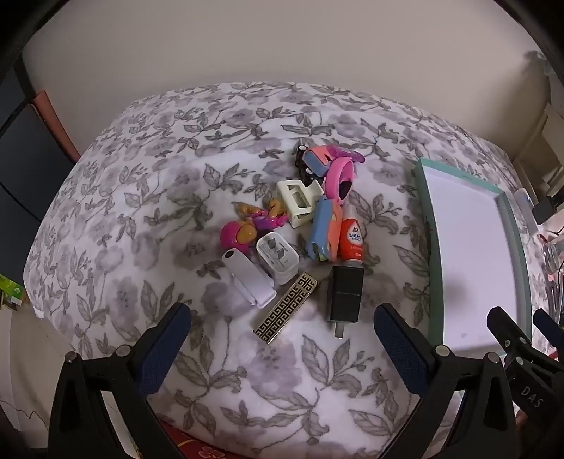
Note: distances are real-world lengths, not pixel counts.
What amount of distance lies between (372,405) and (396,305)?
11.6cm

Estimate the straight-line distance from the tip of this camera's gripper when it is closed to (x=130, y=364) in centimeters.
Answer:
9.3

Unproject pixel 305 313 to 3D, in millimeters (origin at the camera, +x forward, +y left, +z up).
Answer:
(218, -25, -74)

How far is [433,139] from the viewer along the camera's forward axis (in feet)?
1.115

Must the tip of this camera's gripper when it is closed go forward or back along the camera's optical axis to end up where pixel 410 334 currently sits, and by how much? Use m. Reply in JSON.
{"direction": "back", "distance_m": 0.054}

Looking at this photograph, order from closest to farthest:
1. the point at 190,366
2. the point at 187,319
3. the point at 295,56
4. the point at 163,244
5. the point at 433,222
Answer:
1. the point at 187,319
2. the point at 190,366
3. the point at 433,222
4. the point at 163,244
5. the point at 295,56

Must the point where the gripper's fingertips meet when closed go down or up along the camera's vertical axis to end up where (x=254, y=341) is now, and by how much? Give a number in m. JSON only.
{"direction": "down", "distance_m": 0.067}

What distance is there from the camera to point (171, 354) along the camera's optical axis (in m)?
0.080

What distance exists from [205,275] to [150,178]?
0.690 ft

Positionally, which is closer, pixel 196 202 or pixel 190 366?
pixel 190 366

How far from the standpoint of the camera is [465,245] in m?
0.235

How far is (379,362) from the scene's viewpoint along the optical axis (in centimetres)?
18.8

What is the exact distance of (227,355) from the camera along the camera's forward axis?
0.657 ft

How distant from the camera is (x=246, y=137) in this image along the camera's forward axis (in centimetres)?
34.6

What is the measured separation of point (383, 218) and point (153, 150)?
1.423 feet

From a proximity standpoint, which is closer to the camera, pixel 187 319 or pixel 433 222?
pixel 187 319

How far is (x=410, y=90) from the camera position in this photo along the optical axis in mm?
373

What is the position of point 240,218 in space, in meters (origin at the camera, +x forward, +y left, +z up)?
(0.272, 0.051, 0.031)

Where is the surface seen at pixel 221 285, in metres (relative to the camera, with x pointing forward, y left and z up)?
(0.234, 0.067, -0.048)

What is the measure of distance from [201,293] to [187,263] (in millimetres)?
43

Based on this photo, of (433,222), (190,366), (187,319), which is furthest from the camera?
(433,222)

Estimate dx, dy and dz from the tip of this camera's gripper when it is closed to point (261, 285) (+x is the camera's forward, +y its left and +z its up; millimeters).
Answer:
(64, 18, -4)

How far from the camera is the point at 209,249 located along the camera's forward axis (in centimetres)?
25.5

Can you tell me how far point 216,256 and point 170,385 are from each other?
0.168 metres

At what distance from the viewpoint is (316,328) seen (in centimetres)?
21.0

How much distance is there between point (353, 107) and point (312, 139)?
17.0 centimetres
